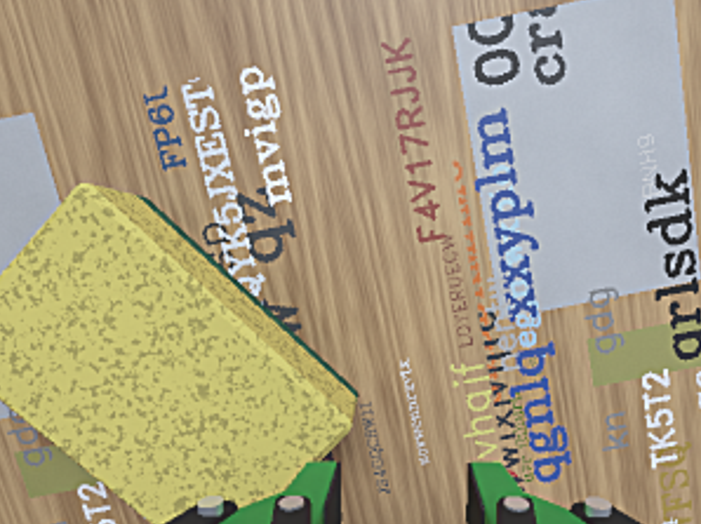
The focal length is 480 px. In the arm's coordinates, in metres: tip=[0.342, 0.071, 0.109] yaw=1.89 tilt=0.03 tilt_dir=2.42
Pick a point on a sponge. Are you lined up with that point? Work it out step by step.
Sponge: at (149, 360)
Going straight down, the gripper lands at: (399, 416)
Offset right in the picture ~ -0.069 m
Offset up in the picture ~ 0.027 m
Picture right, in the arm's axes = (cos(yaw), sin(yaw)) = (cos(1.89), sin(1.89)) = (-0.314, 0.949)
Picture up, in the arm's axes = (-sin(yaw), cos(yaw)) = (-0.949, -0.314)
Move = offset right * picture right + offset up * picture up = -0.069 * (-0.314, 0.949) + 0.027 * (-0.949, -0.314) = (-0.004, -0.074) m
Goal = tip + move = (0.342, 0.071) + (-0.004, -0.074) = (0.338, -0.003) m
Length of the move = sqrt((-0.004)**2 + (-0.074)**2) = 0.074 m
Lined up (within 0.02 m)? 0.074 >= 0.02, so no
